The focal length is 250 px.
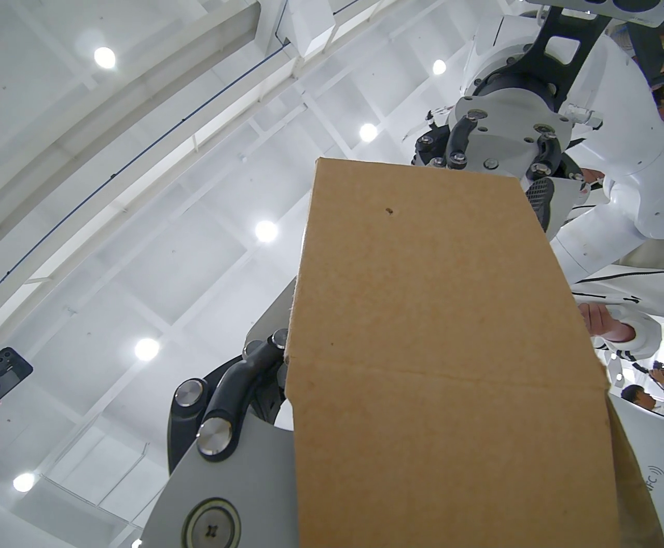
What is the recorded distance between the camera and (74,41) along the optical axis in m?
2.220

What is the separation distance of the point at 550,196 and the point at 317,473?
15.9 cm

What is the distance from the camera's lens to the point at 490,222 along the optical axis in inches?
3.01

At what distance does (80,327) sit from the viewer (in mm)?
3203

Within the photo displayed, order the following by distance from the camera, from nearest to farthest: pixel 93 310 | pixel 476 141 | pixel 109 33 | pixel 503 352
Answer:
pixel 503 352
pixel 476 141
pixel 109 33
pixel 93 310

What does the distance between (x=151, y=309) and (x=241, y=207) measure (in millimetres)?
1900

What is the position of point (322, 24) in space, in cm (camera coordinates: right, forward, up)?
(2.9, 259.5, 265.8)

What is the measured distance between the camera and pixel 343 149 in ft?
12.172

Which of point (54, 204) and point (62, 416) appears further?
point (62, 416)

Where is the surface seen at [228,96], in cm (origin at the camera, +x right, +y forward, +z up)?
(-109.1, 287.6, 199.6)

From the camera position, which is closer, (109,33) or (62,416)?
(109,33)

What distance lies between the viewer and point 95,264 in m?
3.193

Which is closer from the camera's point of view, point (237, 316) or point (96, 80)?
point (96, 80)

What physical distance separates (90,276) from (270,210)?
2525 mm

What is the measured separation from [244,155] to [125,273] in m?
2.261

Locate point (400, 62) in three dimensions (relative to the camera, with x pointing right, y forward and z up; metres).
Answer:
(1.237, 3.659, 3.131)

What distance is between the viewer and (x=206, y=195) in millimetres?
3427

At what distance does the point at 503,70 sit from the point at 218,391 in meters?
0.252

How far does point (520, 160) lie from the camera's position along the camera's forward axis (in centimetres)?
13.4

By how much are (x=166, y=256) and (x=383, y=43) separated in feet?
14.477

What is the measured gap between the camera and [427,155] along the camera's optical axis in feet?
0.491

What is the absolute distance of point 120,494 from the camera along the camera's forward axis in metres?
3.493

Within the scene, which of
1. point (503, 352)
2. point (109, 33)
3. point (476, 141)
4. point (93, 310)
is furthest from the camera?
point (93, 310)
